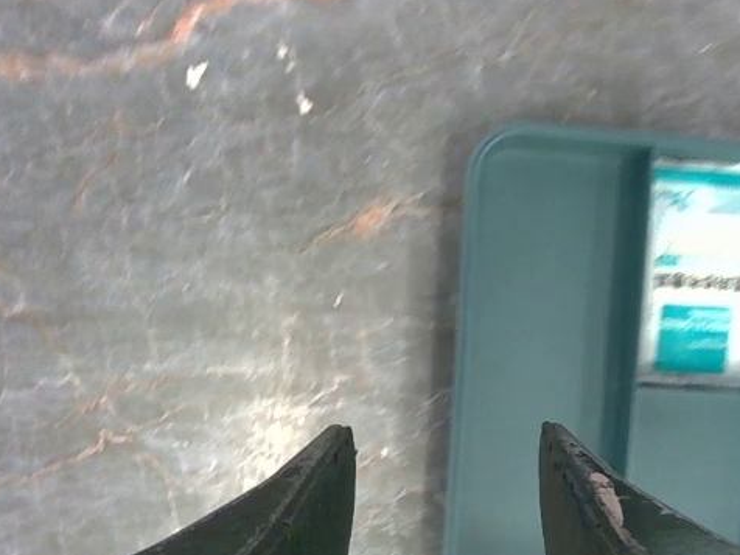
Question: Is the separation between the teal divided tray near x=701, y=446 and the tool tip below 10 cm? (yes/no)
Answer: No.

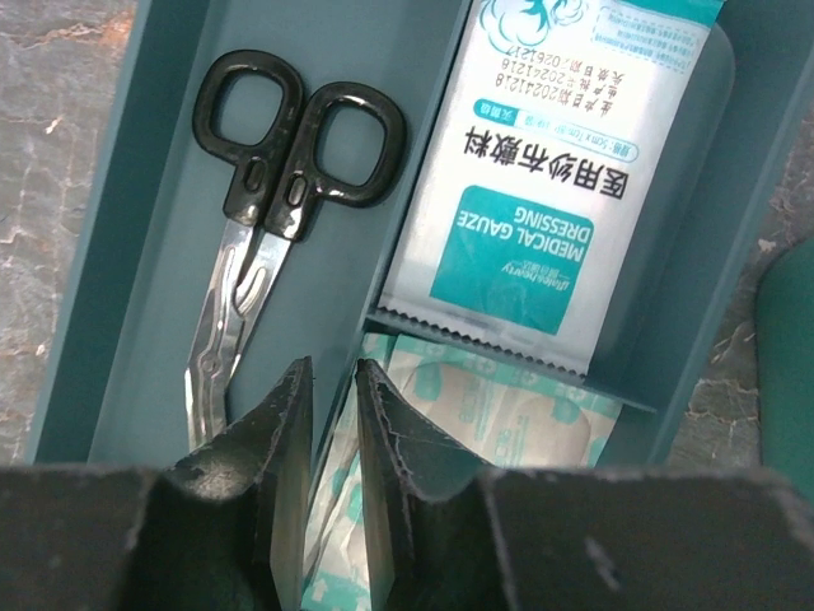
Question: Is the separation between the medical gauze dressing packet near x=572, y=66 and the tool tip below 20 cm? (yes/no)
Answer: Yes.

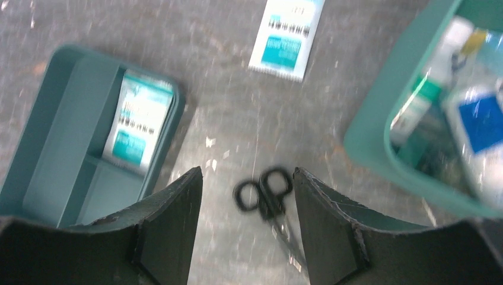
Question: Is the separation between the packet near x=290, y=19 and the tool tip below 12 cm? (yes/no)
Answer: No.

